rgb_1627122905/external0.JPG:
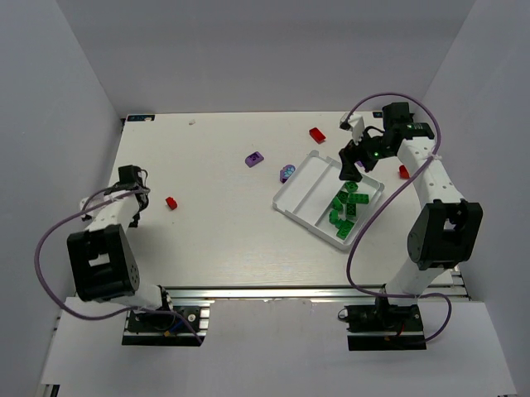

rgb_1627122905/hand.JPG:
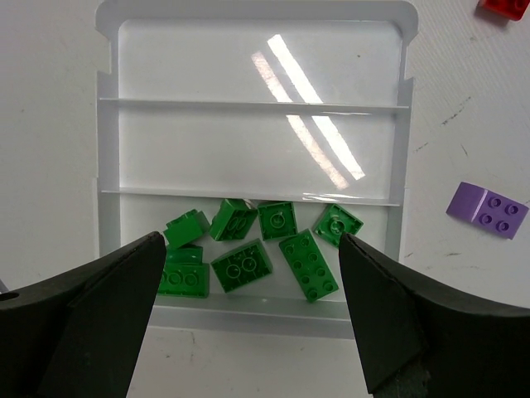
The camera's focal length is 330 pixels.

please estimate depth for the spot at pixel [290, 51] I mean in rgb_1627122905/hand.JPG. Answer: about 29.0 cm
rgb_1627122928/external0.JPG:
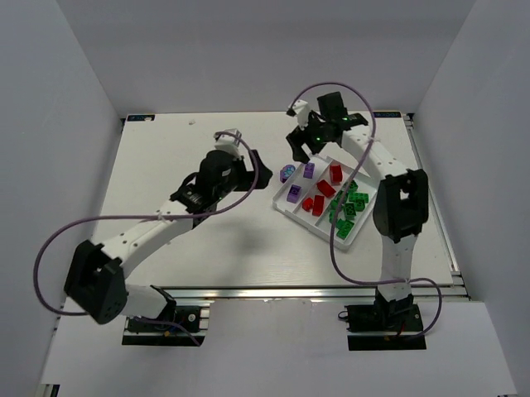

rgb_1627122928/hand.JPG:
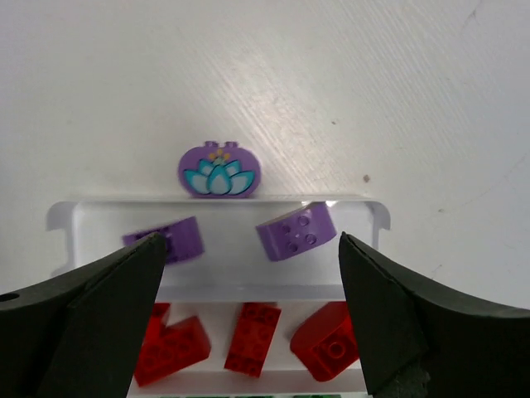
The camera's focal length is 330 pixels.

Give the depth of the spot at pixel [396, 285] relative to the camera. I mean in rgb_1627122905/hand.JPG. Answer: about 8.7 cm
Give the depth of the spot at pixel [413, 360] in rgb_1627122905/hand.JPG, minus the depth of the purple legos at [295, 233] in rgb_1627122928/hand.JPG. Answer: -18.4 cm
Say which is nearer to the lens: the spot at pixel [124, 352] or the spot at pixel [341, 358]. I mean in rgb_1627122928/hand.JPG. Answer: the spot at pixel [124, 352]
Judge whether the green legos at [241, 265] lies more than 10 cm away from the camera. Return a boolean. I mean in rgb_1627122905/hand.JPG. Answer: true
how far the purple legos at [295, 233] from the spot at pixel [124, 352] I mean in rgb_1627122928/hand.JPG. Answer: about 17.1 cm
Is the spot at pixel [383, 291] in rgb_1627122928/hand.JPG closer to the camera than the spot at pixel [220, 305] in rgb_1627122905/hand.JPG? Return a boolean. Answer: true
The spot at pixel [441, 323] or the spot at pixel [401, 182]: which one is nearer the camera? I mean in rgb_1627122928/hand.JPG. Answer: the spot at pixel [441, 323]
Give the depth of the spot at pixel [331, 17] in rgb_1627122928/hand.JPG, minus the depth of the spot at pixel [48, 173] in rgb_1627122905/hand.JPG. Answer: -6.2 cm
